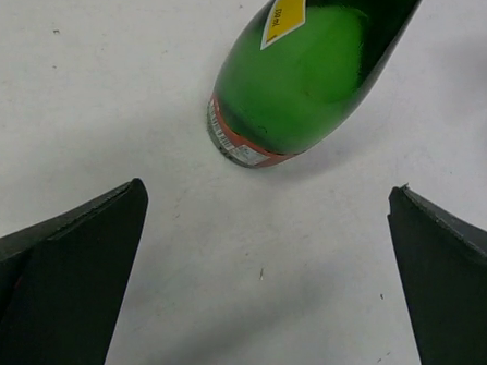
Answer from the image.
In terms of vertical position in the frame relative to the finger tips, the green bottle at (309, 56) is further up.
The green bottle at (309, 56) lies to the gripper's right.
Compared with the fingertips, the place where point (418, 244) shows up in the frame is lower.
